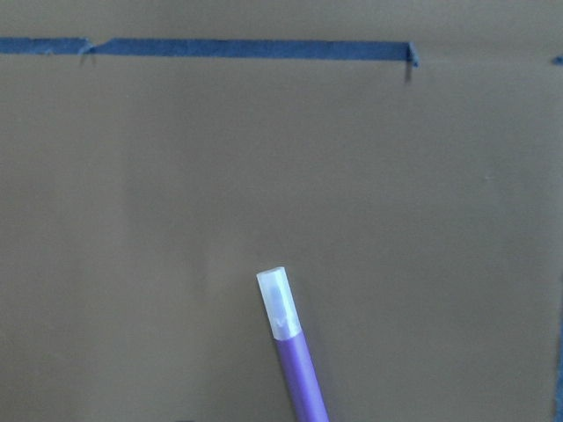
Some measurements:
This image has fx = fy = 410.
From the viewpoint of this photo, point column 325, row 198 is 22.2 cm away.
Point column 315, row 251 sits 22.3 cm from the camera.
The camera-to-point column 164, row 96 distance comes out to 23.2 cm.
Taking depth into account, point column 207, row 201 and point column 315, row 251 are 6.7 cm apart.
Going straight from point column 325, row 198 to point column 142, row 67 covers 12.9 cm.
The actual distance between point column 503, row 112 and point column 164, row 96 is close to 18.3 cm.
